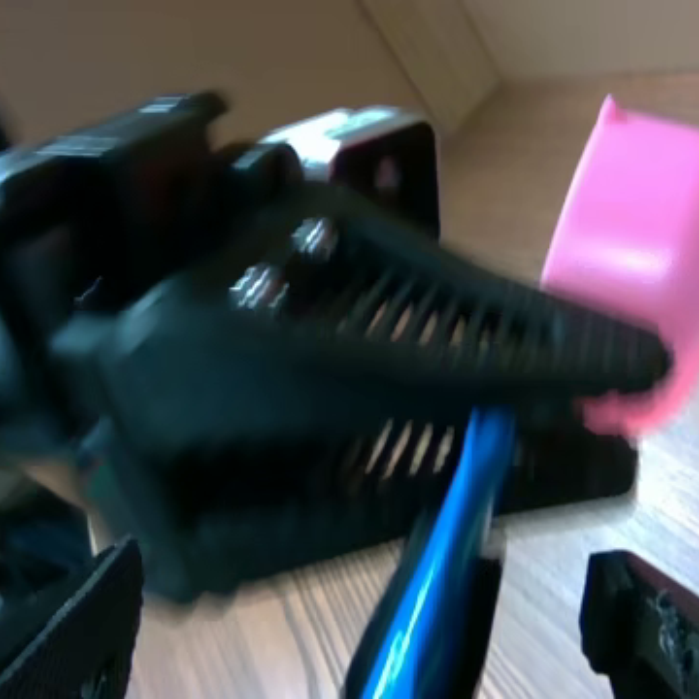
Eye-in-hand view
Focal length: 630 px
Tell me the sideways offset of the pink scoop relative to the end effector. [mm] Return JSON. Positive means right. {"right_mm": 50}
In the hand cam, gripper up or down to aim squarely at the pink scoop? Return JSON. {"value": "up"}
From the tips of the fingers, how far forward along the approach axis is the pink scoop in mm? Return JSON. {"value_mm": 40}
